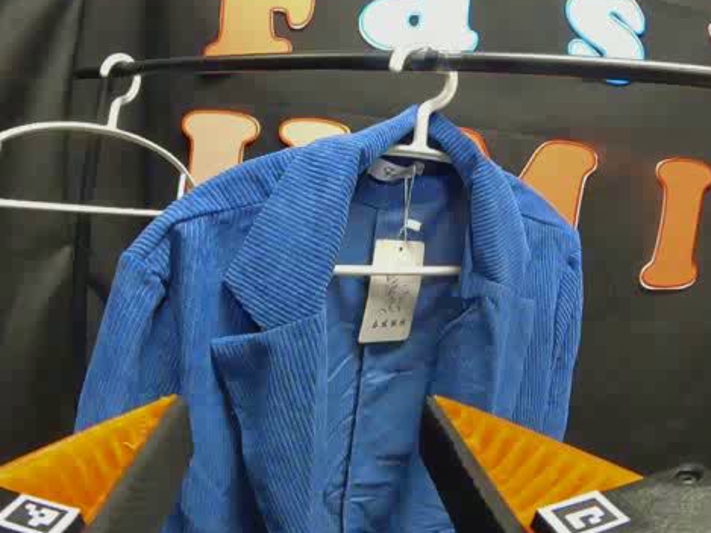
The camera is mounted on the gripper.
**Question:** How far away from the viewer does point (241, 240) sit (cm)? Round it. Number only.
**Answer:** 30

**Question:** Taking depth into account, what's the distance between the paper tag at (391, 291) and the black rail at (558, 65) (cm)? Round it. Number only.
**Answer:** 22

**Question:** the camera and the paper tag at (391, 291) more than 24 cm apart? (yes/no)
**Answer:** yes

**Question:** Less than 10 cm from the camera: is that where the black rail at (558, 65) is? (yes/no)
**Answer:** no

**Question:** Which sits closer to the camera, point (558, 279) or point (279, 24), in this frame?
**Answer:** point (558, 279)

